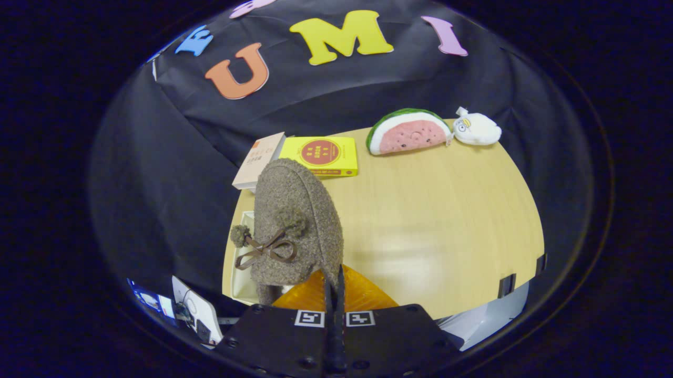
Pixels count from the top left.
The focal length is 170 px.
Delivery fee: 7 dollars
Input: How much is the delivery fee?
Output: 7 dollars
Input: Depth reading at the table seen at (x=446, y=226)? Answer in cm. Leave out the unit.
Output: 38.1
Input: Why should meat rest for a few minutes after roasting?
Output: Resting helps the meat keep its juices when it is cut.
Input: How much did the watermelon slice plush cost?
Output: I can't tell from the photo.
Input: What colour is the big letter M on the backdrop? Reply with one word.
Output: Yellow
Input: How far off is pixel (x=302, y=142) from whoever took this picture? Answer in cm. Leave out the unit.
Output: 58.7
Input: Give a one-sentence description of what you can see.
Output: A gripper is holding a fuzzy brown shoe-like item with a bow over a light wooden table with books and plush toys, in front of a dark cloth with colourful letters.
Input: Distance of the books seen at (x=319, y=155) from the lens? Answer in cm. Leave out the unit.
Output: 54.9
